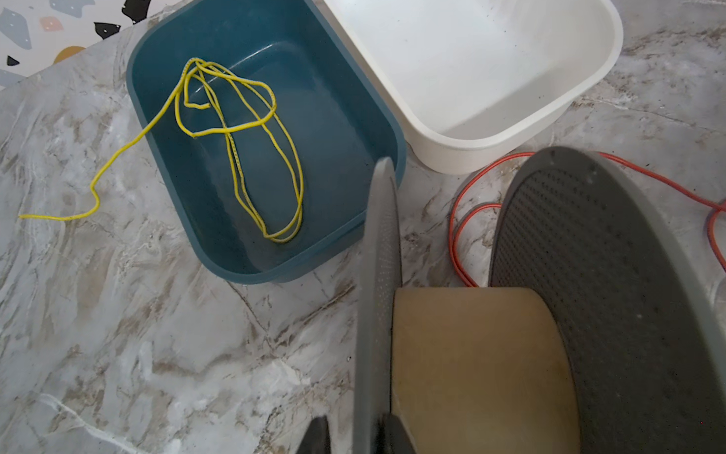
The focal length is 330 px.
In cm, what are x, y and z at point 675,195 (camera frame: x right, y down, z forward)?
(24.2, -2.2, 26.4)

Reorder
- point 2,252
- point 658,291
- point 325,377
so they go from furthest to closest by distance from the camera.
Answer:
point 2,252, point 325,377, point 658,291

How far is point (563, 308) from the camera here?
0.381ft

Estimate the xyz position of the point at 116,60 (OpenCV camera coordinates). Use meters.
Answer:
(-0.277, -0.173, 0.380)

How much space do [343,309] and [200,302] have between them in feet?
0.41

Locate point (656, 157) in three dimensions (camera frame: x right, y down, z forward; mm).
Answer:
(236, -51, 275)

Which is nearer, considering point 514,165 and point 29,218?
point 514,165

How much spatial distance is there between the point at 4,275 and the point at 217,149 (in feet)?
0.78

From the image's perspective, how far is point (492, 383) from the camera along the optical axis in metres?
0.11

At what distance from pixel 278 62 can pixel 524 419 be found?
0.35 meters

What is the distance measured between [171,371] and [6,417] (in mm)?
155

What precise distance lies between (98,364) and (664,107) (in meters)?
0.52

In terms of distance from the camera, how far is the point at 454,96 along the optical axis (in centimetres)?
31.2

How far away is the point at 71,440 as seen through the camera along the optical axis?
25.8cm

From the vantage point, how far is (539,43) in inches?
11.95

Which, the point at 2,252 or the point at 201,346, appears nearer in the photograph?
the point at 201,346

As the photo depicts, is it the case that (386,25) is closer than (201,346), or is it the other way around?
(201,346)

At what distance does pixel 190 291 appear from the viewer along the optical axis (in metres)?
0.28

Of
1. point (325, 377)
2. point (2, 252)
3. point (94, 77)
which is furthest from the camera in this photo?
point (94, 77)

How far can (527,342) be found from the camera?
0.12 m

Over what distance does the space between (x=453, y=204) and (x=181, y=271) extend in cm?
24.3

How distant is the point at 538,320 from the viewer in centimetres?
12.2

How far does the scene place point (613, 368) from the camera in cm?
9.1
